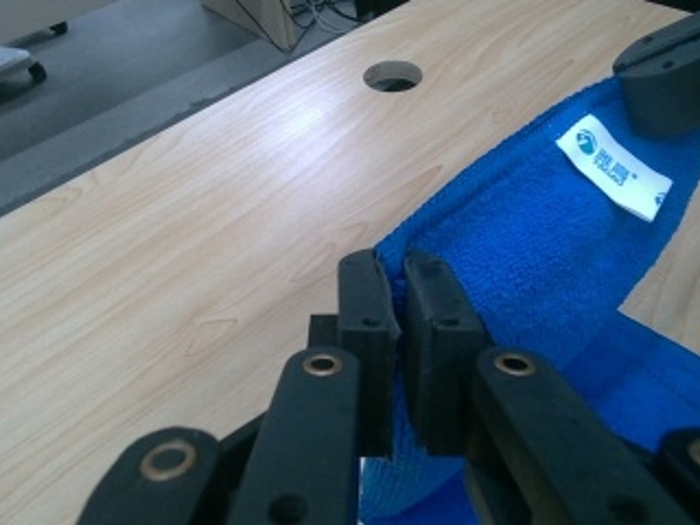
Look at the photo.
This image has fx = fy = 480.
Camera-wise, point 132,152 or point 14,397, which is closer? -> point 14,397
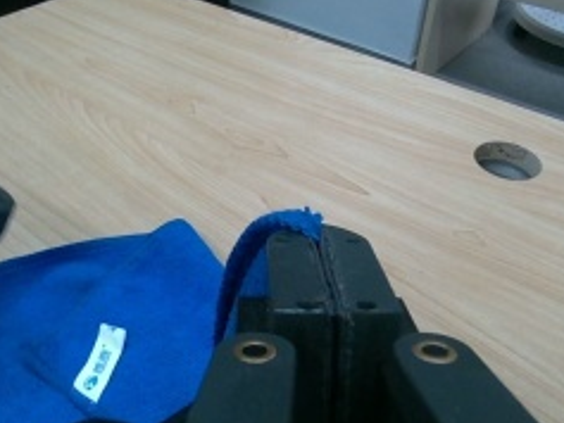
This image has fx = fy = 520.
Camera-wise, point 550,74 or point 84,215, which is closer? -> point 84,215
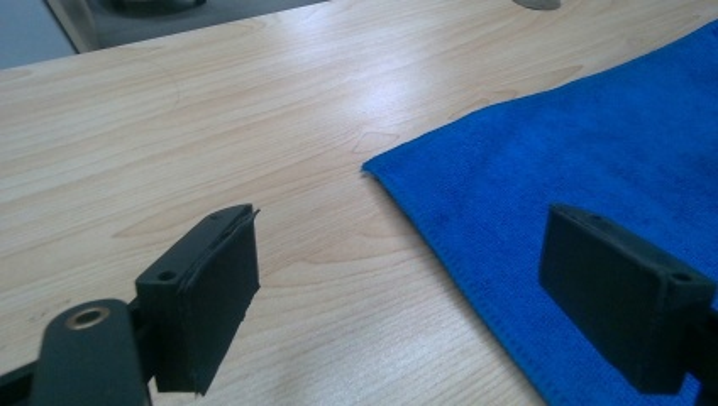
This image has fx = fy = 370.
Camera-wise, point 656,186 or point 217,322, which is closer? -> point 217,322
